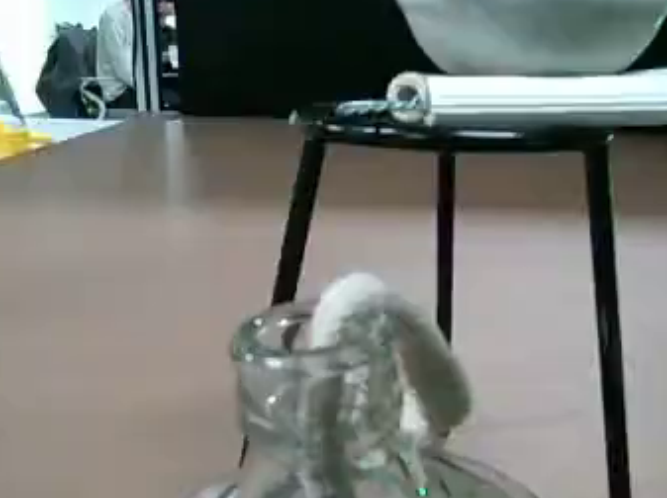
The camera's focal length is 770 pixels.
Query: For this image, determine the depth of the spot at (479, 107). Answer in millimeters. Roughly is fine.
Result: About 164 mm.
Query: The spot at (22, 147) is it farther from camera than the spot at (268, 117)? Reply YES or NO.
Result: NO.
Query: Can you tell how far the spot at (420, 22) is from the camera? Answer in millimeters. Roughly is fine.
Result: About 178 mm.
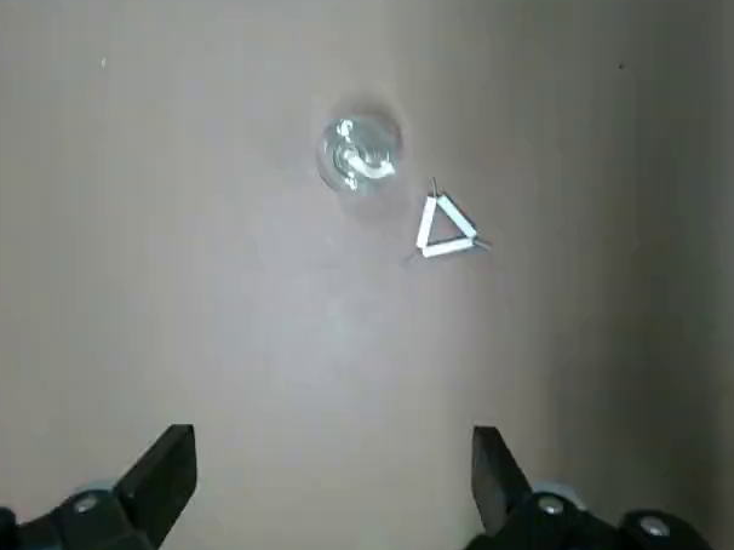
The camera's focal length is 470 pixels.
Query: For this image, determine the depth of the spot at (394, 412). Answer in millimeters. Roughly is fine.
Result: About 590 mm.
Query: The spot at (581, 548) is it farther from camera than the spot at (590, 15)? Reply YES or NO.
Result: NO.
Query: Can you tell how far the spot at (50, 158) is from the camera? Answer in millimeters. Roughly is fine.
Result: About 527 mm.
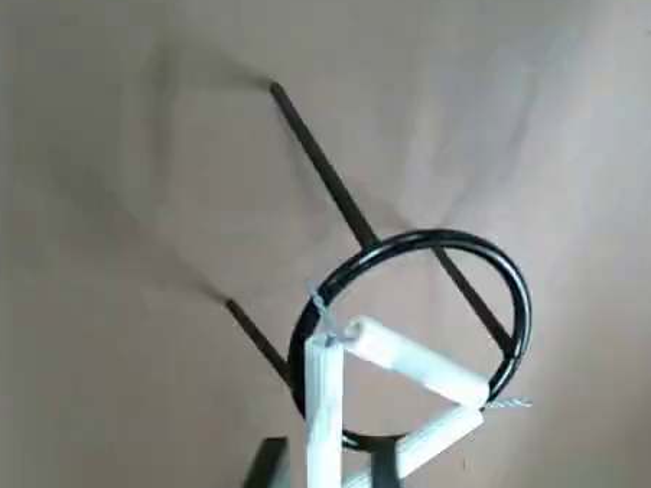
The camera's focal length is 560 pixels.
Query: For this image, determine the depth of the spot at (523, 122). Answer in millimeters. Roughly is fine.
Result: About 292 mm.
Query: Can you tell how far the spot at (149, 195) is from the camera? Answer in millimeters. Roughly is fine.
Result: About 260 mm.
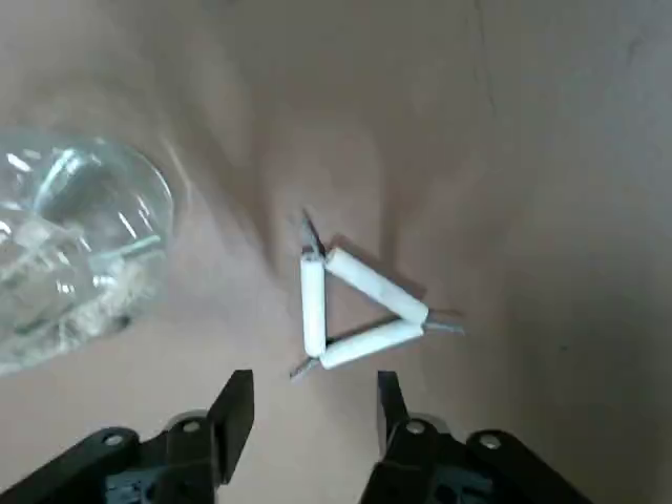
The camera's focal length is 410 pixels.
Query: For this image, determine the depth of the spot at (142, 120). Answer in millimeters. Roughly is fine.
Result: About 159 mm.
Query: Can you tell how far the spot at (438, 411) is from the camera? Answer in millimeters. Roughly is fine.
Result: About 249 mm.
